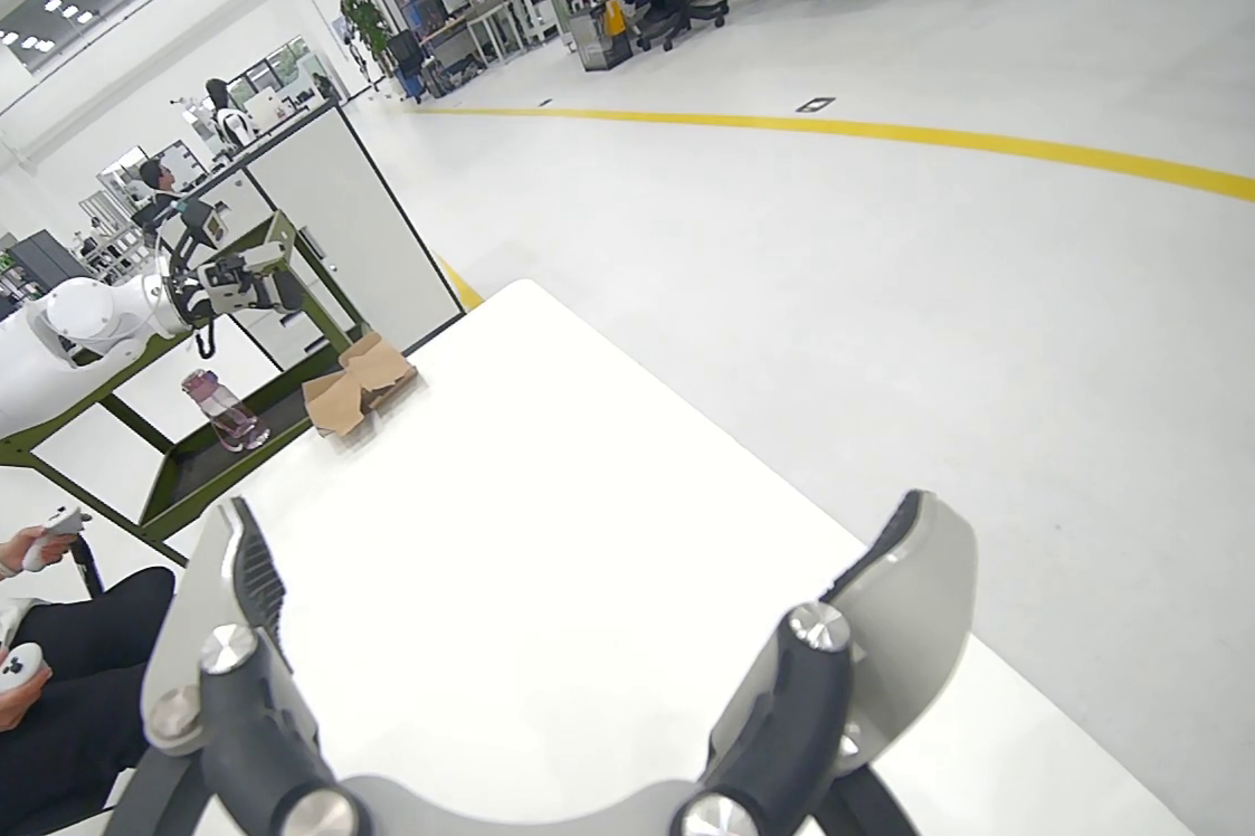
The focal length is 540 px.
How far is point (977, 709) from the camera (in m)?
0.240
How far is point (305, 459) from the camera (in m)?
0.704
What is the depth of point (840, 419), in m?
1.120
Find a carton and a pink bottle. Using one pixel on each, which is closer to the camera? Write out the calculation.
Carton: pixel (361, 383), depth ≈ 67.2 cm
Pink bottle: pixel (225, 411), depth ≈ 108.9 cm
Comparison: 67.2 < 108.9
Answer: carton
